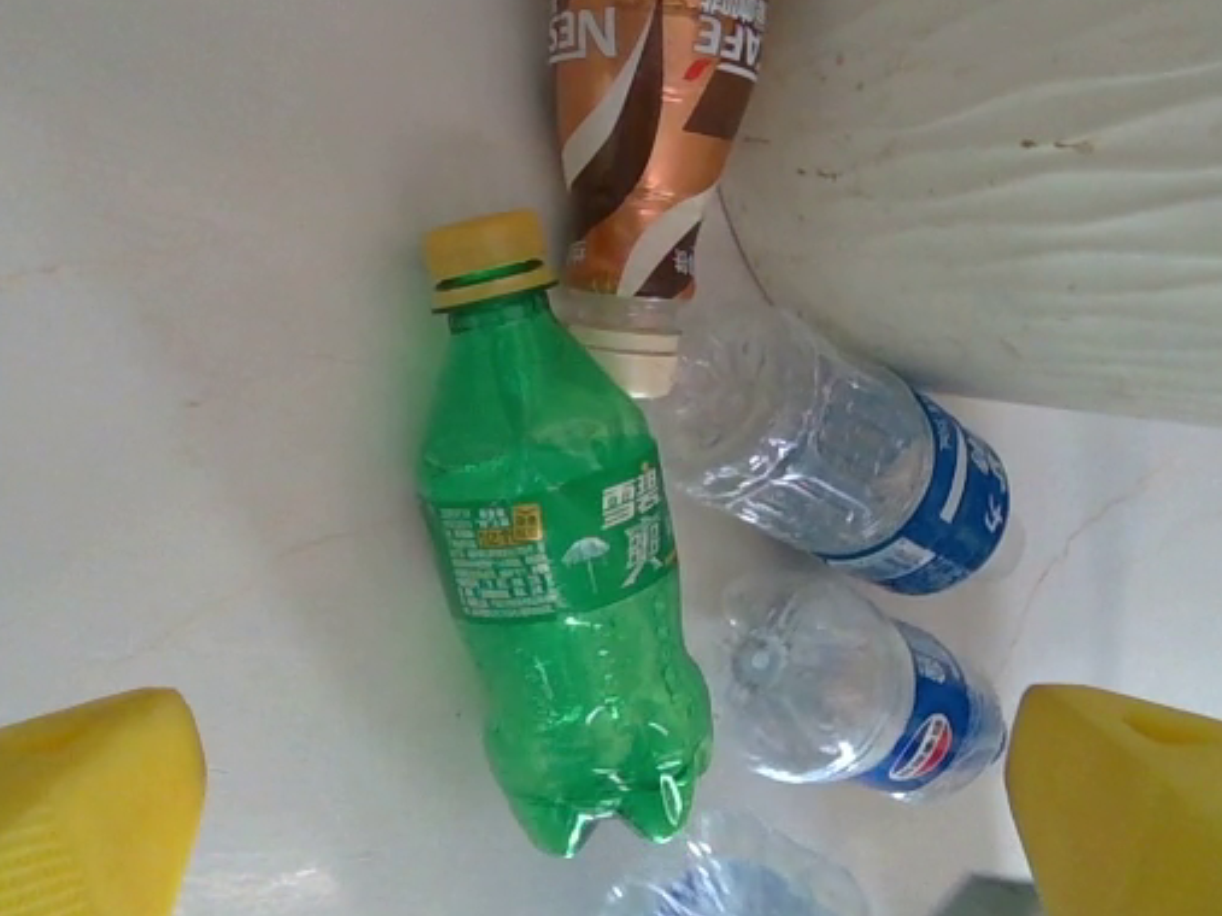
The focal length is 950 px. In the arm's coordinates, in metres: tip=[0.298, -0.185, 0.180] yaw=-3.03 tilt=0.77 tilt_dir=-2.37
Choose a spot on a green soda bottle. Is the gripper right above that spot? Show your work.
Green soda bottle: pixel (541, 464)
Where the gripper would land: (185, 531)
Error right in the picture ~ 0.066 m
Error up in the picture ~ 0.016 m
Picture right, in the arm's axes = (cos(yaw), sin(yaw)) = (cos(-3.03), sin(-3.03)) = (-0.994, -0.111)
Picture up, in the arm's axes = (-sin(yaw), cos(yaw)) = (0.111, -0.994)
Move = error right * picture right + error up * picture up = 0.066 * (-0.994, -0.111) + 0.016 * (0.111, -0.994) = (-0.064, -0.023) m
Goal = tip + move = (0.298, -0.185) + (-0.064, -0.023) = (0.234, -0.208) m
Length of the move = sqrt((-0.064)**2 + (-0.023)**2) = 0.068 m
Lined up (within 0.02 m)? 0.068 >= 0.02, so no
